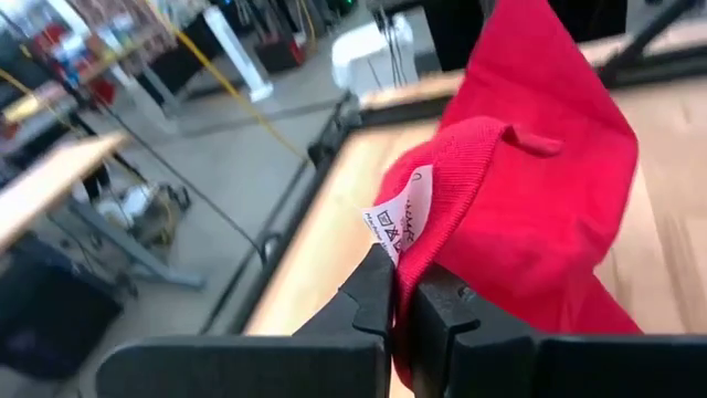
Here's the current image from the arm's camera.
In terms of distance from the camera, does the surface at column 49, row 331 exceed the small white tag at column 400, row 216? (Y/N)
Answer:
Y
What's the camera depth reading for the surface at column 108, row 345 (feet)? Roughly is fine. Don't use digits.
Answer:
seven feet
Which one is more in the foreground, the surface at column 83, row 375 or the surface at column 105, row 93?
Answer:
the surface at column 83, row 375
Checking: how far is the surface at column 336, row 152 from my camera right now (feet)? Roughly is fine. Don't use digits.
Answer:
three feet
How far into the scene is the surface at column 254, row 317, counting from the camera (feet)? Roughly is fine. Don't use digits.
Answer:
two feet
